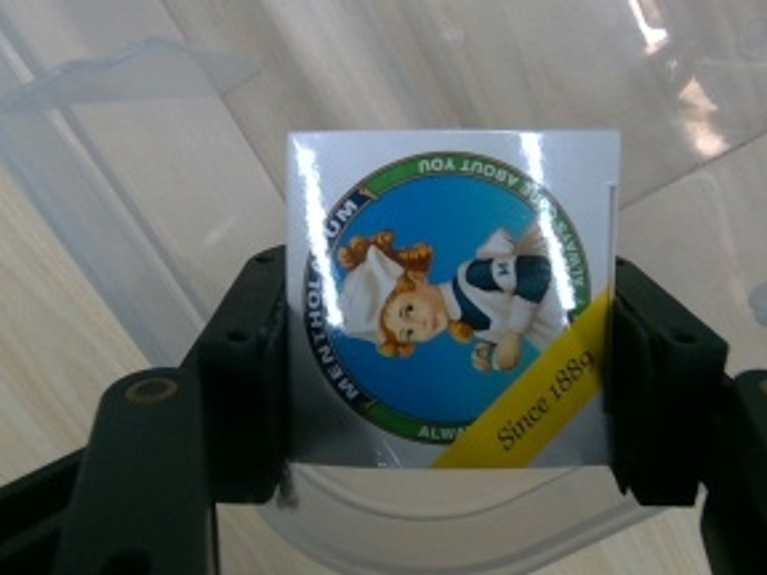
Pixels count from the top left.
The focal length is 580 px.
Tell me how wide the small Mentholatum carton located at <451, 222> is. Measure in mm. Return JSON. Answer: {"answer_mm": 46}
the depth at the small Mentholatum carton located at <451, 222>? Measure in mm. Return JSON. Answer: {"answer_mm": 81}
